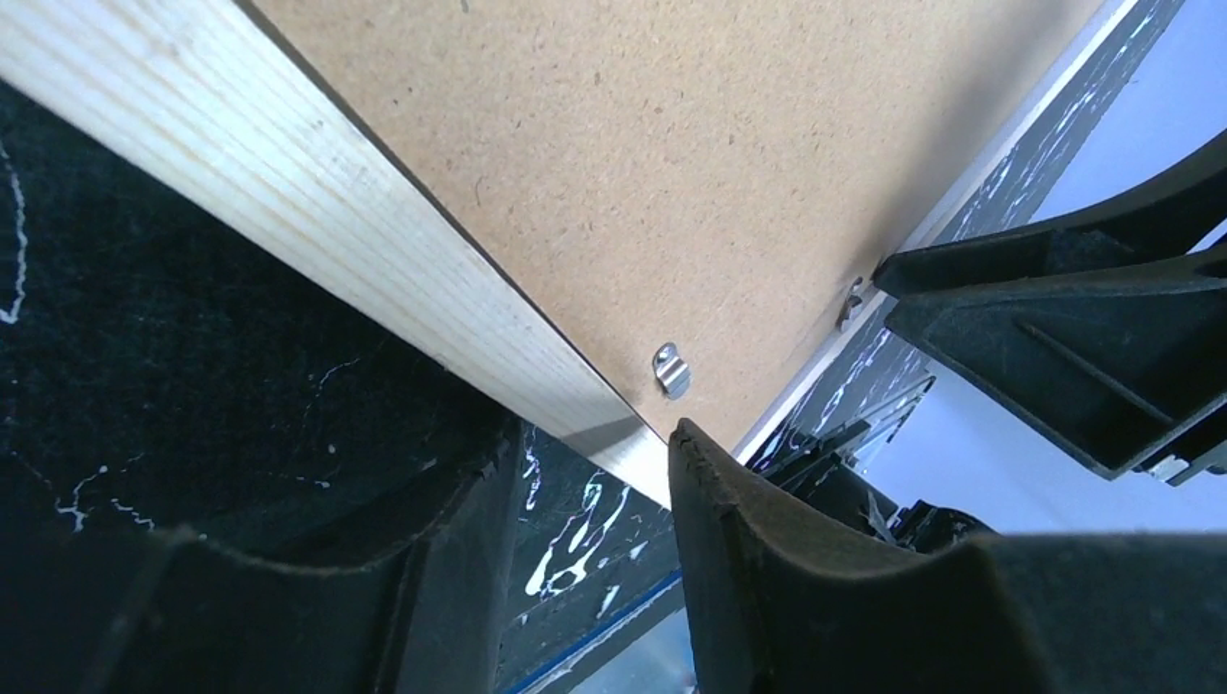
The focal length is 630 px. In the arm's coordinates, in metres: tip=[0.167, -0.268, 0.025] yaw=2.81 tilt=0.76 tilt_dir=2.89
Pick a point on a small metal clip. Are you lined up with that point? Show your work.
Small metal clip: pixel (670, 369)
Where the gripper would land, going straight down: (592, 427)
Error right in the image ≈ 0.023 m
Error up in the image ≈ 0.006 m
Image right, in the arm's axes = (cos(yaw), sin(yaw)) = (cos(2.81), sin(2.81)) = (-0.946, 0.326)
Image up, in the arm's axes = (-sin(yaw), cos(yaw)) = (-0.326, -0.946)
Move = error right * image right + error up * image up = 0.023 * (-0.946, 0.326) + 0.006 * (-0.326, -0.946) = (-0.024, 0.002) m
Goal = tip + move = (0.167, -0.268) + (-0.024, 0.002) = (0.143, -0.266) m
Distance to move = sqrt((-0.024)^2 + 0.002^2) = 0.024 m
Lined up (within 0.02 m)? 0.024 >= 0.02, so no
